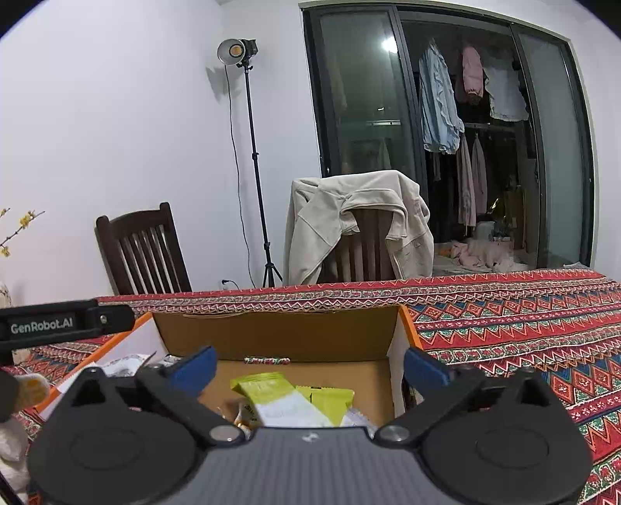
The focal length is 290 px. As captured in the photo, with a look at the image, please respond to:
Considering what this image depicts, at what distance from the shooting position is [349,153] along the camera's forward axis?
5.926ft

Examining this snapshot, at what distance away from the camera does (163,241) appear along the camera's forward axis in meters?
1.049

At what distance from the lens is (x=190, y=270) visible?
126.4 cm

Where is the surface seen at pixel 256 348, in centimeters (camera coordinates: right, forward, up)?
(-6.7, 34.2, -8.2)

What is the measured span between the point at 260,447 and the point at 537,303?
50.7cm

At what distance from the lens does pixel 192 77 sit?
1205mm

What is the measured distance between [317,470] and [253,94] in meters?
1.929

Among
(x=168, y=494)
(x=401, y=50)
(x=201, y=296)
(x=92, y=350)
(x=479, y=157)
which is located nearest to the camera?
(x=168, y=494)

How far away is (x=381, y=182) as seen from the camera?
39.64 inches

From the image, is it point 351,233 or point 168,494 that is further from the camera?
point 351,233

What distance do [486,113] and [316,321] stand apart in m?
3.129

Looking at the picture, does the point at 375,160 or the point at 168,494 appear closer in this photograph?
the point at 168,494

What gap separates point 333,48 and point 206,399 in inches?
84.93

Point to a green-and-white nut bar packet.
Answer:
(280,399)

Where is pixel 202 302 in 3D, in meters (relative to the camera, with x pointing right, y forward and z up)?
(-0.222, 0.561, -0.044)

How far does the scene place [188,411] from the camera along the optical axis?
0.205 ft

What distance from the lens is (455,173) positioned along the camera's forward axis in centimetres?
271.4

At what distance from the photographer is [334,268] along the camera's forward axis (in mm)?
1150
